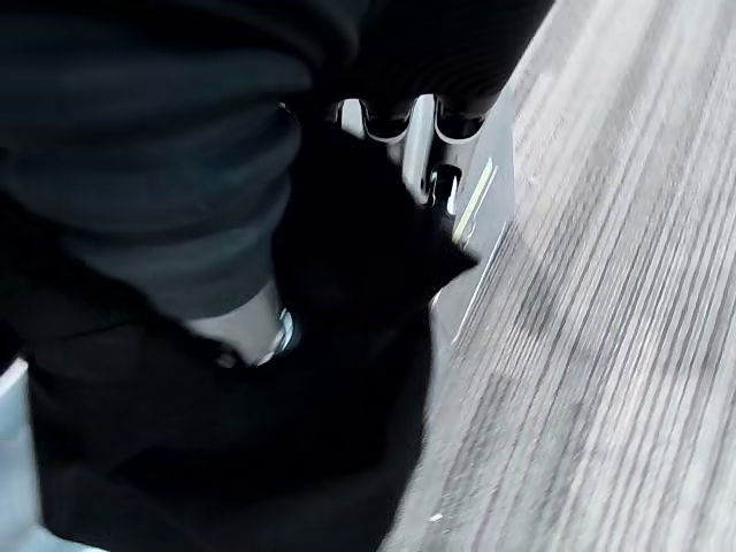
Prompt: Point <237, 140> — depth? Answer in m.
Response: Roughly 0.061 m

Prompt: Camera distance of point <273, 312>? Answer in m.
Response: Roughly 0.099 m

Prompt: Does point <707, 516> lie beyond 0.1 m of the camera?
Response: Yes

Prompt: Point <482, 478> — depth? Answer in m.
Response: Roughly 0.290 m

